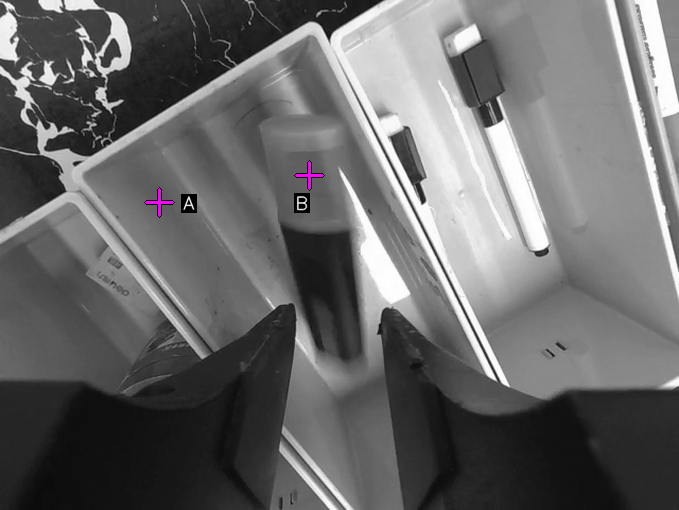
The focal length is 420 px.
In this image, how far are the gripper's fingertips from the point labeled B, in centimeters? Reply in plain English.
5.7 centimeters from the fingertips.
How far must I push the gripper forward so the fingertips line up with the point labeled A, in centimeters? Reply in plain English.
Something like 2.7 centimeters.
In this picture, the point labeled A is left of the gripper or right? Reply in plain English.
Left, I think.
